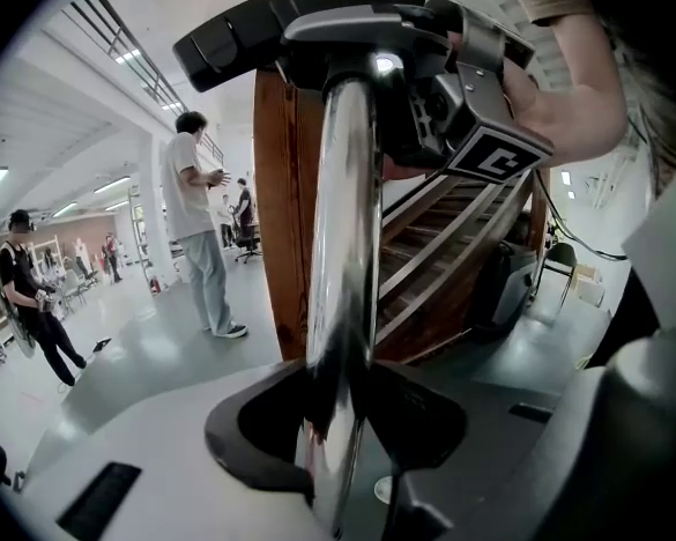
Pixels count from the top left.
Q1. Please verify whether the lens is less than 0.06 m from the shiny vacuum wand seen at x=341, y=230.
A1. No.

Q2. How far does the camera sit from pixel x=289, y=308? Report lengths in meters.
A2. 0.365 m.

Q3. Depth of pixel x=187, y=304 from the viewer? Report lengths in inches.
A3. 64.6 in.

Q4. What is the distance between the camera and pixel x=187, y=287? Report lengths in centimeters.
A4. 206.0 cm.

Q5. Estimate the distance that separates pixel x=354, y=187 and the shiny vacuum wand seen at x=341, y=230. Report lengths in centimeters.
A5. 2.2 cm.

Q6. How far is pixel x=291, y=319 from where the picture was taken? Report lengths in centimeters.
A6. 37.6 cm.

